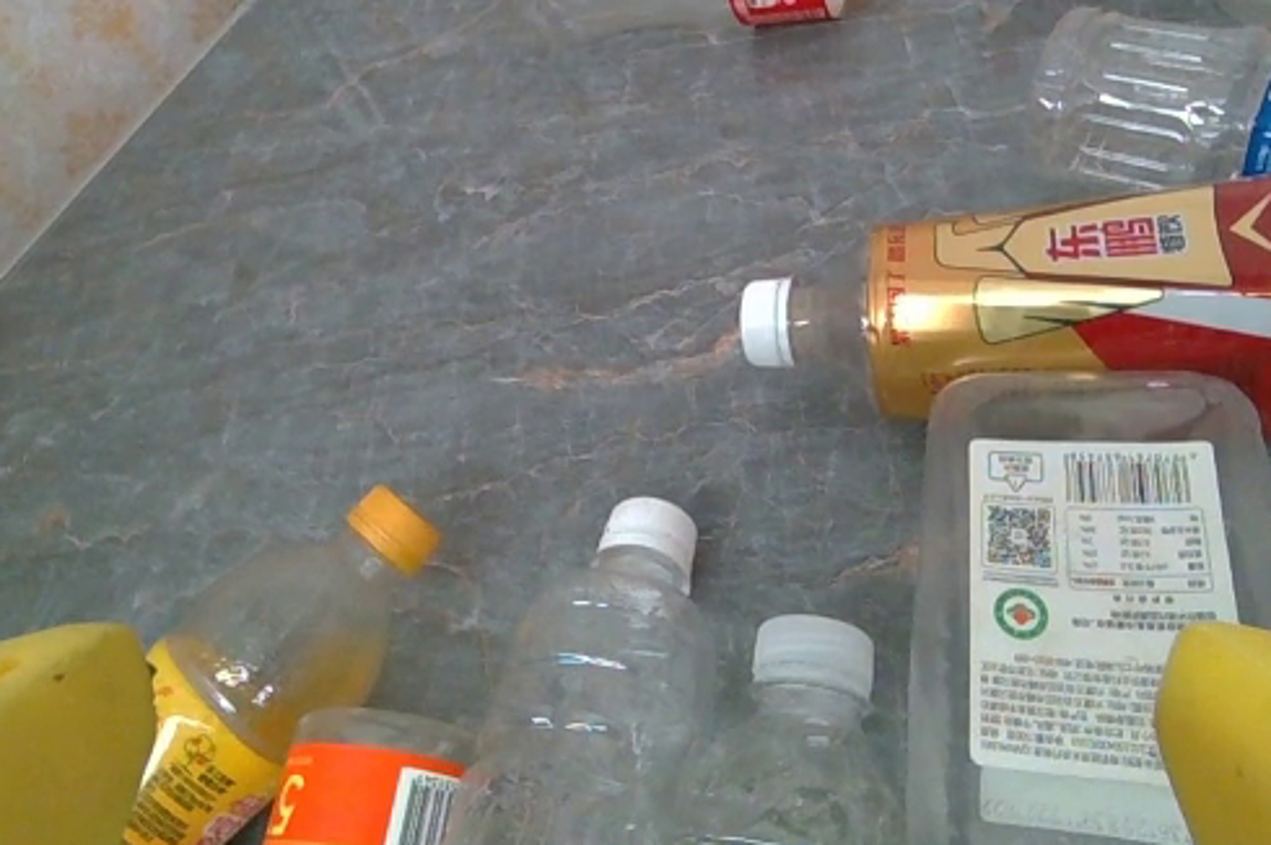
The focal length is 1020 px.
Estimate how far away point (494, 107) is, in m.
0.54
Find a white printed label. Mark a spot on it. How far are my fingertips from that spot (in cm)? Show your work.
Where the fingertips would meet: at (655, 670), depth ≈ 9.3 cm
White printed label: at (1098, 550), depth ≈ 25.2 cm
Ahead = object depth − fingertip depth = 25.2 − 9.3 = 15.9 cm
Right of the fingertips ≈ 11.2 cm
Down from the fingertips ≈ 3.0 cm
Distance = √(ahead² + right² + down²) = √(15.9² + 11.2² + 3.0²) = 19.7 cm
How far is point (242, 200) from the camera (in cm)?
56.1
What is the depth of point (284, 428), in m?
0.44
